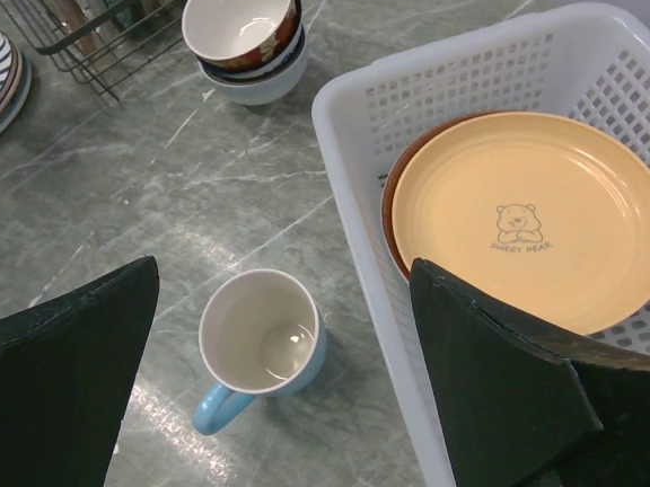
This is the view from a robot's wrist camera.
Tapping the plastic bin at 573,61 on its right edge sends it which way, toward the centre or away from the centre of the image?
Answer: Toward the centre.
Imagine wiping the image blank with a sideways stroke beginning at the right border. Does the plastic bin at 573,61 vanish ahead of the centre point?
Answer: Yes.
